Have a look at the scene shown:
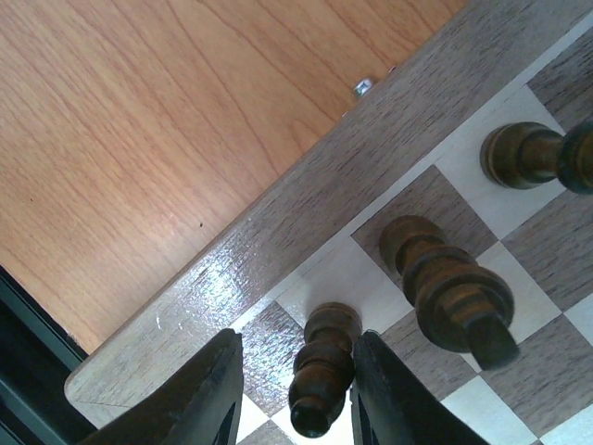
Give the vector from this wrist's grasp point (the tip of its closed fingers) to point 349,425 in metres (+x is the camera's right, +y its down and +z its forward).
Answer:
(0.016, 0.033, 0.023)

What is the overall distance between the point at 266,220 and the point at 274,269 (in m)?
0.015

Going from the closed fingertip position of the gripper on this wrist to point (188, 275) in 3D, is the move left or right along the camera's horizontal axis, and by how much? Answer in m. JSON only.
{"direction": "left", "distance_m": 0.035}

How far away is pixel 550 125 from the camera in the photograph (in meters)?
0.096

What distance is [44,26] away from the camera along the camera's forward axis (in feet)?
0.408

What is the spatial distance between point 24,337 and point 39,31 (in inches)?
5.48

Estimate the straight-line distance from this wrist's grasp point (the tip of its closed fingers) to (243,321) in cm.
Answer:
2.6

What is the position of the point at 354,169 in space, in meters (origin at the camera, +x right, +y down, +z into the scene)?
(0.016, -0.015, 0.102)

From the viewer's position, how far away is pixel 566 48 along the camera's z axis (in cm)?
9.2

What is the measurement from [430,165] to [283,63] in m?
0.060

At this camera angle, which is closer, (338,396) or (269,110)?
(338,396)

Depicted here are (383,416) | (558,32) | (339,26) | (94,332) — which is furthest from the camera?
(94,332)

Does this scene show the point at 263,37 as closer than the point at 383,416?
No

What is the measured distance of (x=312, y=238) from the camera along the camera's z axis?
107 millimetres

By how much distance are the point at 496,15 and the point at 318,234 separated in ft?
0.241

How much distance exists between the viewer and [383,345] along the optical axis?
7.9 cm

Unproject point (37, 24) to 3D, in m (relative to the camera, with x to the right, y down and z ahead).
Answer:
(-0.090, -0.068, 0.125)

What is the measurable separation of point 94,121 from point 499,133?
131 mm

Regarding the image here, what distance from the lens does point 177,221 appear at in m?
0.135

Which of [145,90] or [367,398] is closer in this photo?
[367,398]

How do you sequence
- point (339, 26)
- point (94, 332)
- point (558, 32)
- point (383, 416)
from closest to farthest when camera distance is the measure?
point (383, 416) < point (558, 32) < point (339, 26) < point (94, 332)

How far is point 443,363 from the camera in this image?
0.112 m

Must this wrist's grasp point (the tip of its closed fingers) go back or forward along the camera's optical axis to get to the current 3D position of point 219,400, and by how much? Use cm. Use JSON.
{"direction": "back", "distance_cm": 2.5}

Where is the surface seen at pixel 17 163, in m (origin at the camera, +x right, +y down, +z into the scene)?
(-0.105, -0.022, 0.135)

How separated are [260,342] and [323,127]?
74 mm

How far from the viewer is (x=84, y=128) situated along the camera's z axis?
13.1cm

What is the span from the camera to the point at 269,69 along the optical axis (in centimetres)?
12.2
